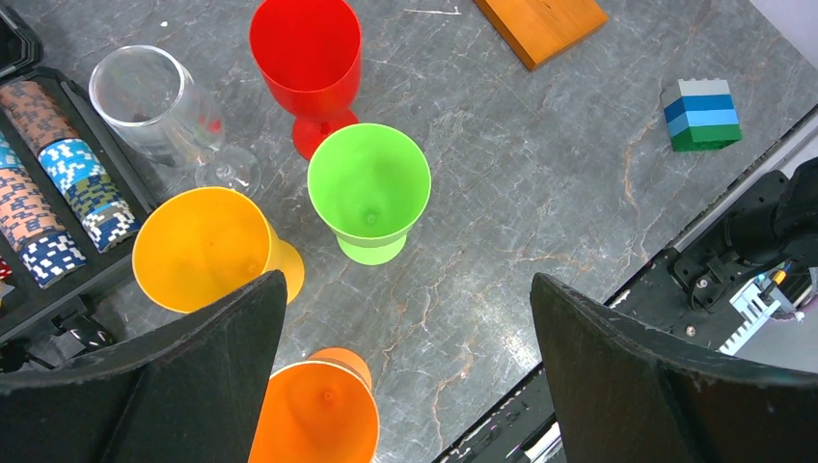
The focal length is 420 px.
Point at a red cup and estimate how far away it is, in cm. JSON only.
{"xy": [305, 31], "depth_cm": 33.8}
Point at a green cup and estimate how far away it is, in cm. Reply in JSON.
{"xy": [368, 174], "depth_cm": 35.2}
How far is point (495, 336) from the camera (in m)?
0.435
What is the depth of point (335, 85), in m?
0.298
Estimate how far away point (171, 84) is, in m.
0.296
